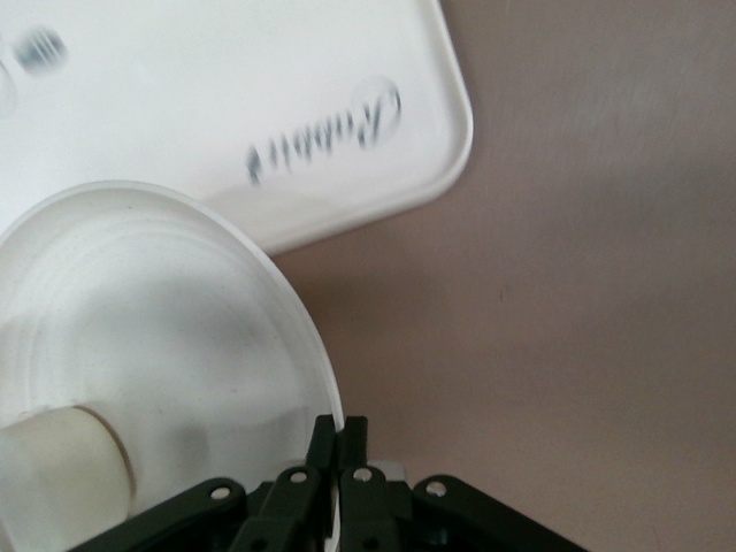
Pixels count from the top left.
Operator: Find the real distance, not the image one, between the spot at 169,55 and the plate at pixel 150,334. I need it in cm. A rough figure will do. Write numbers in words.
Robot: Fourteen centimetres.
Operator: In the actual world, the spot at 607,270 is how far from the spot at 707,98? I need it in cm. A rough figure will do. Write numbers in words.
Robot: Nine centimetres.
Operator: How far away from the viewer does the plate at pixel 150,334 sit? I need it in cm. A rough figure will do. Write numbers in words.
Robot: Nineteen centimetres.
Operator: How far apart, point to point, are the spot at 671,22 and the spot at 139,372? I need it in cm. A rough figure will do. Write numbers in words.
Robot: Twenty-nine centimetres.
